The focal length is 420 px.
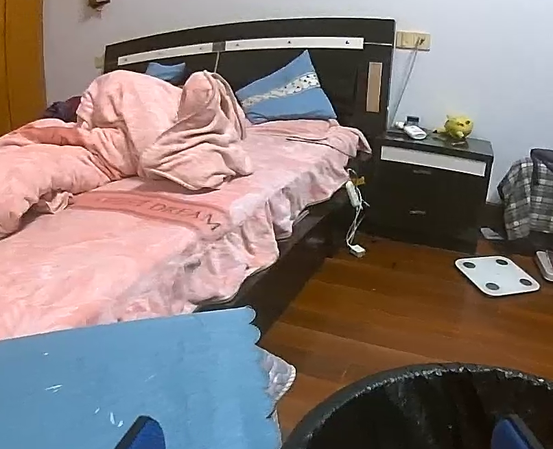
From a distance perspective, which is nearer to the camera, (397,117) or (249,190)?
(249,190)

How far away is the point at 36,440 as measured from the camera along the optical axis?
0.314m

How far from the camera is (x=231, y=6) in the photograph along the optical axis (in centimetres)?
224.8

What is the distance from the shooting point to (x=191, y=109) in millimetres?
1129

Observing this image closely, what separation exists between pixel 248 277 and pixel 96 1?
2622mm

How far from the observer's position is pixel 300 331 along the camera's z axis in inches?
50.27

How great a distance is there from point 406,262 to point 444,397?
4.476 ft

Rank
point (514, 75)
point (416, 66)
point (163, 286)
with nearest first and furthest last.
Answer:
point (163, 286)
point (514, 75)
point (416, 66)

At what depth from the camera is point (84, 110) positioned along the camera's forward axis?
1.384 metres

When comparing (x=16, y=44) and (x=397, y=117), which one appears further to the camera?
(x=16, y=44)

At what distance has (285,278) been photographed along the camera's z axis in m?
1.327

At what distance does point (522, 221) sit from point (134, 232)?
1.587m

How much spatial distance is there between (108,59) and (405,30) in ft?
6.528

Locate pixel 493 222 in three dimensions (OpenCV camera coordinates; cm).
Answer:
(106.1, -4.5, 189.5)

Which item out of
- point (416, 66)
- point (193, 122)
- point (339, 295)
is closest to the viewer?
point (193, 122)

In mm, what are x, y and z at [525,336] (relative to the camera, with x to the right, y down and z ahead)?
(824, 345, 1190)

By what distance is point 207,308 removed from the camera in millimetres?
945

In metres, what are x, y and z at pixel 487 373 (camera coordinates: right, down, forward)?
(0.214, 0.147, 0.371)

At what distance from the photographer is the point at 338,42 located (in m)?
2.013

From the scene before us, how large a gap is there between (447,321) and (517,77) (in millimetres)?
1281

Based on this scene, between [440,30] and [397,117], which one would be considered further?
[397,117]

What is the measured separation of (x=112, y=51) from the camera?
2.666 metres

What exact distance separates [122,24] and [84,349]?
9.264ft
